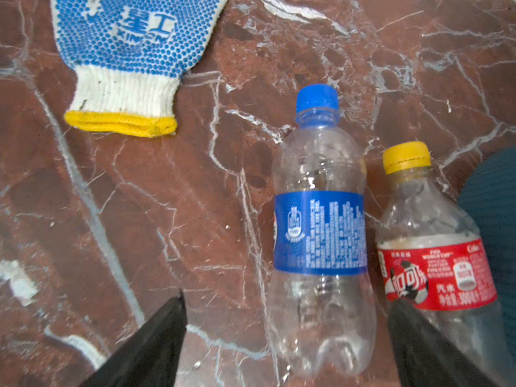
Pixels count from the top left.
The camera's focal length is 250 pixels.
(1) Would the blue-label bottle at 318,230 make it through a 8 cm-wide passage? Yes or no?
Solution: Yes.
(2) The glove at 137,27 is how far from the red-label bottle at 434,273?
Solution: 26.8 cm.
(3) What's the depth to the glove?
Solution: 20.5 cm.
